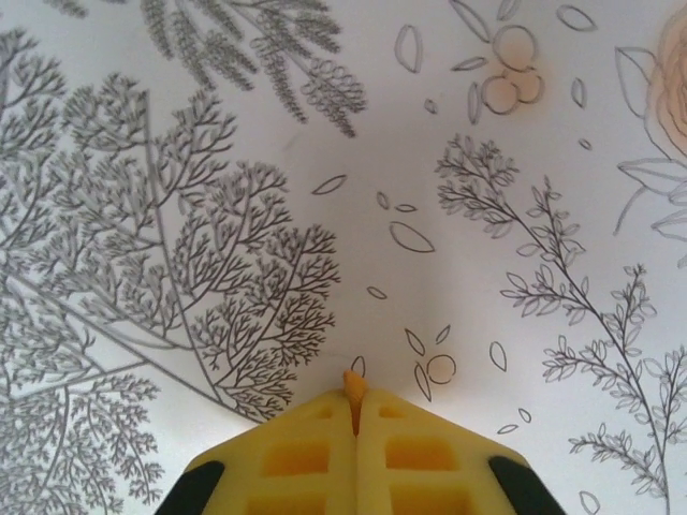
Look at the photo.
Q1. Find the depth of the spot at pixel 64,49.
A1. 3.0 in.

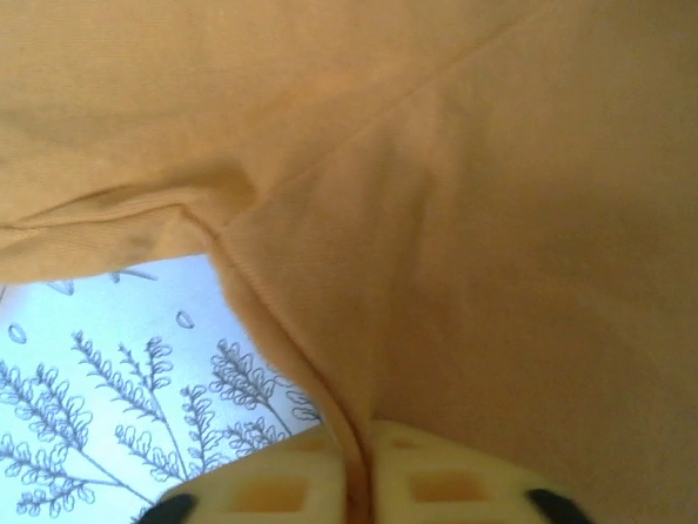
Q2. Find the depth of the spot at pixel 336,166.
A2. 3.5 in.

